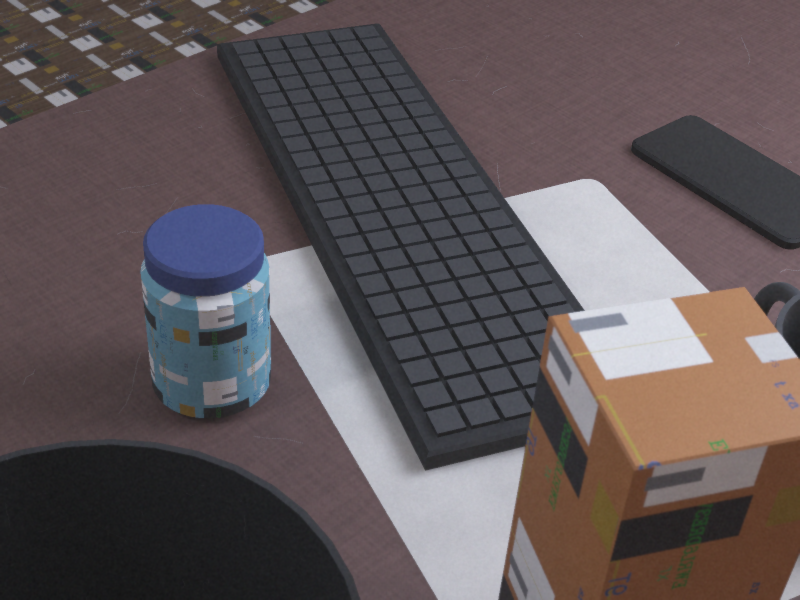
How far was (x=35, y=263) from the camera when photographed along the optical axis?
0.748m

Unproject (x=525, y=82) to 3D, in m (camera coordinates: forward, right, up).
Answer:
(0.941, 0.095, 0.164)

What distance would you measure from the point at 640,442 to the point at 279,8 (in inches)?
98.26

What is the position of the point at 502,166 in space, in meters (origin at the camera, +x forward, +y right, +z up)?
(0.854, 0.070, 0.092)

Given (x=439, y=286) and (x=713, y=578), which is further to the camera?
(x=439, y=286)

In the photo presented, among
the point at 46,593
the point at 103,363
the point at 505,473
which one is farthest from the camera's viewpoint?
the point at 103,363

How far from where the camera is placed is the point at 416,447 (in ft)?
2.109

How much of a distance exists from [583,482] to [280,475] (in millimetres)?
259

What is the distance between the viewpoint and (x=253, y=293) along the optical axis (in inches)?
24.14

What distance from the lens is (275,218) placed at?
2.608 ft

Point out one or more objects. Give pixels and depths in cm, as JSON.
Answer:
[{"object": "jar", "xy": [207, 310], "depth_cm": 60.2}]

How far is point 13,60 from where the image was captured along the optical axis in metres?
2.517

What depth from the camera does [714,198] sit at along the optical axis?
82.8 cm

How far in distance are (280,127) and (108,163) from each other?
0.384ft

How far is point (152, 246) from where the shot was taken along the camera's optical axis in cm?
60.6

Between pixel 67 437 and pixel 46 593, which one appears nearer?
pixel 46 593

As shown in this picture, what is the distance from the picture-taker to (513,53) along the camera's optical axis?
97.4 cm

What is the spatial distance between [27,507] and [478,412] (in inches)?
9.59
